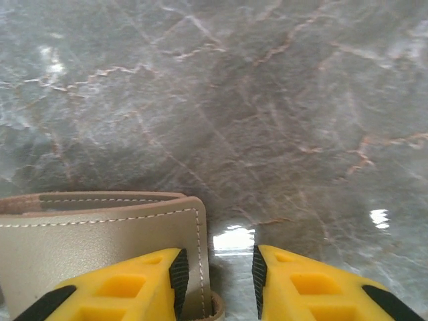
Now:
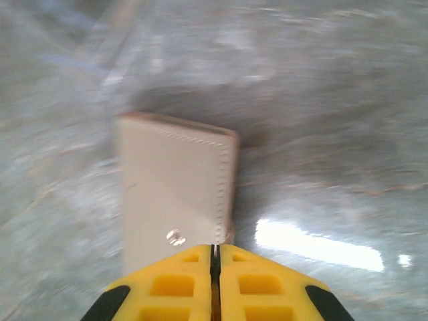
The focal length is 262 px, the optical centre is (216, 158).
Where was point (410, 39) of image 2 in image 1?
[175, 89]
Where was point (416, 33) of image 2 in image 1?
[177, 82]
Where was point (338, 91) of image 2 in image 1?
[134, 154]
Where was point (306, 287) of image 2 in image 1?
on the gripper
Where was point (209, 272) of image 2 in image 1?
on the gripper
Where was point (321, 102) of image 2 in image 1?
[123, 168]
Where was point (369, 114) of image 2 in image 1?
[171, 171]
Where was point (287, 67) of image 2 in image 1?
[76, 139]
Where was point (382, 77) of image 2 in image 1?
[167, 131]
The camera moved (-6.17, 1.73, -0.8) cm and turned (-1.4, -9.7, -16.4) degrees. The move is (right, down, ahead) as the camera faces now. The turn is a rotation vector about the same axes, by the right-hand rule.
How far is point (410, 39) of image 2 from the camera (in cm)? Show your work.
In image 1: (175, 89)
Lens distortion: small
With the camera's turn undone = (175, 89) rotated by (1.4, 9.7, 16.4) degrees = (241, 80)
Disparity in x = 241 - 410 = -169 px
Pixels from centre = 241 - 216 = 25 px
Depth = (focal length * move right - pixels from centre * move ahead) / disparity = (262 * (-6.17) - 25 * (-0.8)) / (-169) = (-1616.54 - (-20)) / (-169) = -1596.54 / (-169) = 9.4 cm
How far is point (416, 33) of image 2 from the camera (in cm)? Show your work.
In image 1: (177, 82)
Lens distortion: small
With the camera's turn undone = (177, 82) rotated by (1.4, 9.7, 16.4) degrees = (245, 74)
Disparity in x = 245 - 416 = -171 px
Pixels from centre = 245 - 216 = 29 px
Depth = (focal length * move right - pixels from centre * move ahead) / disparity = (262 * (-6.17) - 29 * (-0.8)) / (-171) = (-1616.54 - (-23.2)) / (-171) = -1593.34 / (-171) = 9.3 cm
